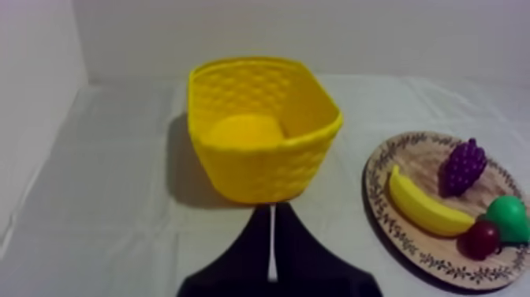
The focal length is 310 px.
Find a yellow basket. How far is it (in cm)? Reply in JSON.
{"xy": [255, 86], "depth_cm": 53.4}
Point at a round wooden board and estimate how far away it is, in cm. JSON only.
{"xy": [418, 149], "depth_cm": 50.0}
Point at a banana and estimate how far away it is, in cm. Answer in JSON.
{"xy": [444, 221], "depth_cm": 34.9}
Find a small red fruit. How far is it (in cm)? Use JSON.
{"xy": [481, 238], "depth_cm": 31.7}
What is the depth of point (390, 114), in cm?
59.6
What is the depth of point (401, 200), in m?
0.388
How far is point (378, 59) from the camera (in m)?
0.705
